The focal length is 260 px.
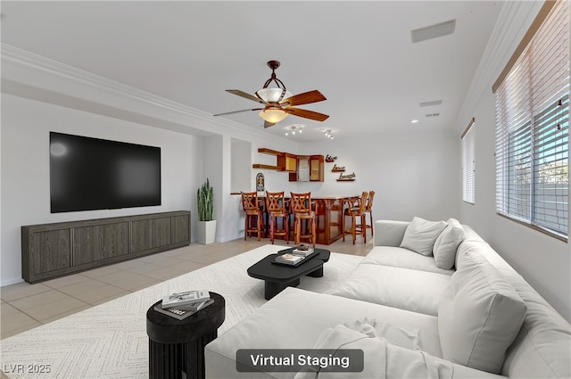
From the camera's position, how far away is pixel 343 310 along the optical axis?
1.50 m

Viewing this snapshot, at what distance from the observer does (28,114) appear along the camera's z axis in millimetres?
3389

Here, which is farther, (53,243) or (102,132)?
(102,132)

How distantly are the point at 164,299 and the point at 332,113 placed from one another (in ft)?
14.1

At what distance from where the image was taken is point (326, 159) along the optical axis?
802 cm

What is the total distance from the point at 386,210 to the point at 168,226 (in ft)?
17.8

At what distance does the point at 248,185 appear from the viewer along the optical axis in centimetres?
673

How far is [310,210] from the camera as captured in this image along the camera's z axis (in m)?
5.19

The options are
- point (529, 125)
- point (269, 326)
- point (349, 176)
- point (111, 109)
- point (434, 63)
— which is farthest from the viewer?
point (349, 176)

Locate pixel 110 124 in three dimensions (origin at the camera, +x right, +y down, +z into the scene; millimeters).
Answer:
(-2853, -1060, 4254)

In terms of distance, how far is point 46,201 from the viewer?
3.60 meters

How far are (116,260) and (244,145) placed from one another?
3.83 m

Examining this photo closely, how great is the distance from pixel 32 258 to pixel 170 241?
195 cm

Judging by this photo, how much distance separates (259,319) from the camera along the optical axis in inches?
54.3

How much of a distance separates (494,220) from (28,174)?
5531 millimetres

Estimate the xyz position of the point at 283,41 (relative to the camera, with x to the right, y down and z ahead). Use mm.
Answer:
(-21, -1401, 2473)

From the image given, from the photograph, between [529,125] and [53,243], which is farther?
[53,243]

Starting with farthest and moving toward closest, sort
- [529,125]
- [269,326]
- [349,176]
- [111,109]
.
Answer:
[349,176] → [111,109] → [529,125] → [269,326]

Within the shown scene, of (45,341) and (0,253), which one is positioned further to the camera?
(0,253)

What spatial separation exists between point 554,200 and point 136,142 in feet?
17.4

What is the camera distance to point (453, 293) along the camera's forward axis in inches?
55.4

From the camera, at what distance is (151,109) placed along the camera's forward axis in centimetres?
409

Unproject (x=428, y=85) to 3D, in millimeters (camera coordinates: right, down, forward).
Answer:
(1947, -1420, 3555)
